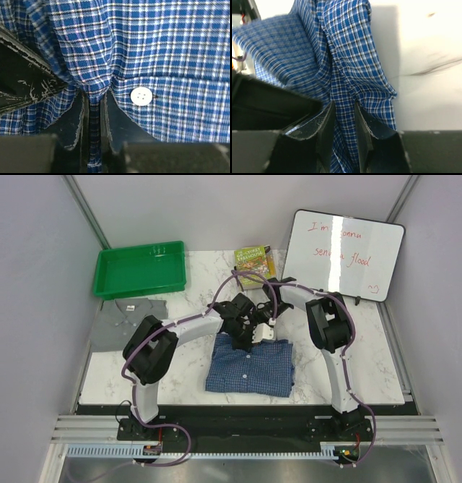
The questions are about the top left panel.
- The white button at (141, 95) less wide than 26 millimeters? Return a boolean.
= true
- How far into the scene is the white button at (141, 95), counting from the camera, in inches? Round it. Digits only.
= 6
